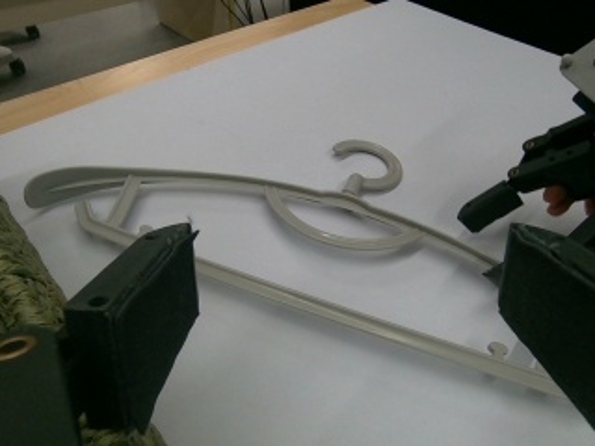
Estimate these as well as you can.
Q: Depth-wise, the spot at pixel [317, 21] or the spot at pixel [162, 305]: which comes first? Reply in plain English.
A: The spot at pixel [162, 305].
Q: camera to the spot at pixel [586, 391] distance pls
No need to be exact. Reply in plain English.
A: Looks like 7cm.
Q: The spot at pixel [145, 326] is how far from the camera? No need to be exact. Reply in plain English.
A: Maybe 7cm.
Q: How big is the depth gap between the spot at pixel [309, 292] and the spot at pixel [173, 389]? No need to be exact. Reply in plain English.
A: Depth difference is 4cm.
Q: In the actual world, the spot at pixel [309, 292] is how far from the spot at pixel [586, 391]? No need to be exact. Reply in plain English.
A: Around 19cm, point to point.
